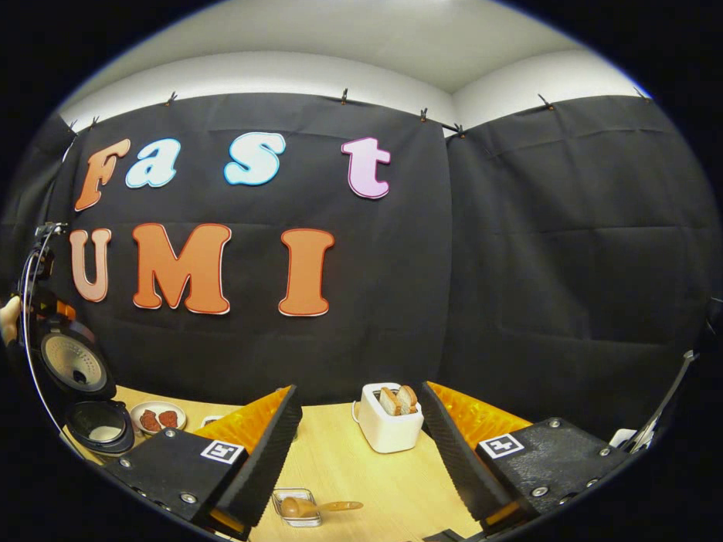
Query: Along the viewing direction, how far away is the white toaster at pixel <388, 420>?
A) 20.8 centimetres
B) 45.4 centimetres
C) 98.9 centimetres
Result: B
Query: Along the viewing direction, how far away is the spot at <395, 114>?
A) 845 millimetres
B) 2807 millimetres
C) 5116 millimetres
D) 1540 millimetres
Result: A
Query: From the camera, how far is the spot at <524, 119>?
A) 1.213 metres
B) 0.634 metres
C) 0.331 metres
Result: B
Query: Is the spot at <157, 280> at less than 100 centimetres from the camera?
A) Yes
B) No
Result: A
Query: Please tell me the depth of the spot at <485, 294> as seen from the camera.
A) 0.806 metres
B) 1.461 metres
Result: A
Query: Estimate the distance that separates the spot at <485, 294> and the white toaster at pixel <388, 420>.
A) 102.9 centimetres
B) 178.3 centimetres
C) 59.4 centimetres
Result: C
